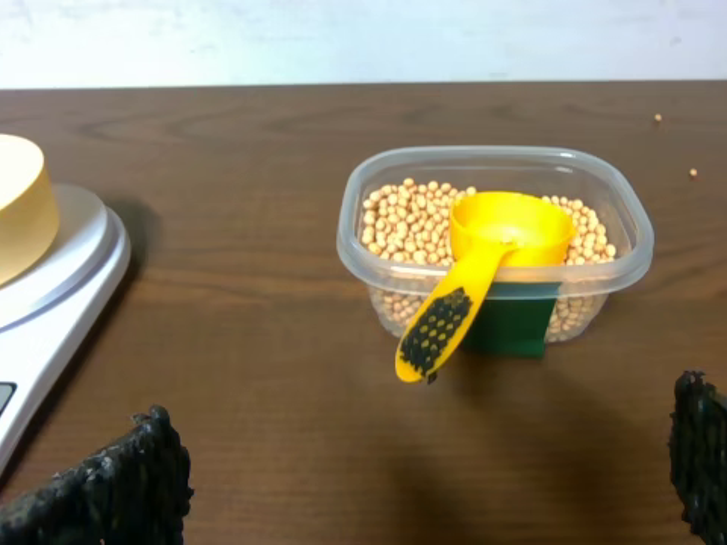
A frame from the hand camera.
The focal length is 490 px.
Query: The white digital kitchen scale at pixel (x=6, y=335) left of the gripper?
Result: yes
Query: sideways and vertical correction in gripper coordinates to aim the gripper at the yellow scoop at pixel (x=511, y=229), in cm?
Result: Go 5.5 cm right and 2.2 cm down.
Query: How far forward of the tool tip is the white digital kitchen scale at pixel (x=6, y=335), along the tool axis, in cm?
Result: Around 15.1 cm forward.
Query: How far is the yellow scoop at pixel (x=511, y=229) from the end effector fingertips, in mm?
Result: It measures 197 mm.
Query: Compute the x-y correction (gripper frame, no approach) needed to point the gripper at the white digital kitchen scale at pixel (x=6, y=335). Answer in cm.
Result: Shift 21.9 cm left and 7.0 cm down.
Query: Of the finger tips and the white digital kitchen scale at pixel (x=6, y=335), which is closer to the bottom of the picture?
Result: The finger tips are closer to the bottom edge than the white digital kitchen scale at pixel (x=6, y=335).
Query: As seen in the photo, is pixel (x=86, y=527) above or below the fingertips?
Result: Pixel (x=86, y=527) appears below the fingertips in the photo.
